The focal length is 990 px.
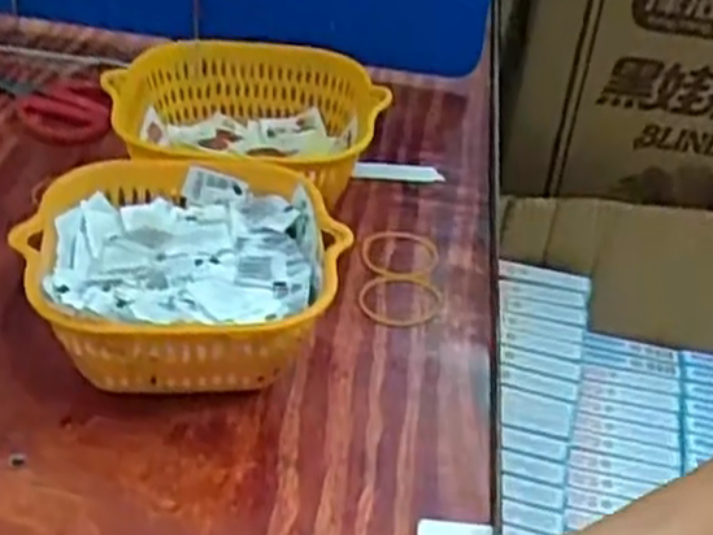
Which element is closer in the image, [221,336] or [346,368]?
[221,336]

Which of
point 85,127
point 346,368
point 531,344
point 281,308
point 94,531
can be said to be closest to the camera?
point 94,531

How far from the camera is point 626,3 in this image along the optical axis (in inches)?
30.26

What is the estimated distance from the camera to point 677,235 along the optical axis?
33.00 inches

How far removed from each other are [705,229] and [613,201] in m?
0.084

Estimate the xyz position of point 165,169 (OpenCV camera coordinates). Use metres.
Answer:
(-0.099, -0.051, 0.514)

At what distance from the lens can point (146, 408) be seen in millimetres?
452

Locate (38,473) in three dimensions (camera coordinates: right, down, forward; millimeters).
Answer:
(-135, 87, 420)

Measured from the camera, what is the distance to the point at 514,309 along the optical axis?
2.630 ft

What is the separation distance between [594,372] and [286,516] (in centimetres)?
47.5

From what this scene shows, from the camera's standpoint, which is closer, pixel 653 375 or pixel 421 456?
pixel 421 456

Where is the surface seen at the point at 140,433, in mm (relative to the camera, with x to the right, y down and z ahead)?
(-96, 74, 443)

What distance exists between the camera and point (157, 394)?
45.2 cm

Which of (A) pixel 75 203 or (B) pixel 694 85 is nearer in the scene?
(A) pixel 75 203

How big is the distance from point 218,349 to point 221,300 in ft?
0.105

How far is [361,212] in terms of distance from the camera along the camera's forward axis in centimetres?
59.3

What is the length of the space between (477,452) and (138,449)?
151mm

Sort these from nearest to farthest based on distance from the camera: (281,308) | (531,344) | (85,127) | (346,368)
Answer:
(281,308), (346,368), (85,127), (531,344)

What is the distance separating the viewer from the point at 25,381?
458mm

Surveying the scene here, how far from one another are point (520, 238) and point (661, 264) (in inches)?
5.34

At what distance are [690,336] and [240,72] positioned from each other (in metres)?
0.500

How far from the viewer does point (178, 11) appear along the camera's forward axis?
762 mm

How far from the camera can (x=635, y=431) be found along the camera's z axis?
31.43 inches
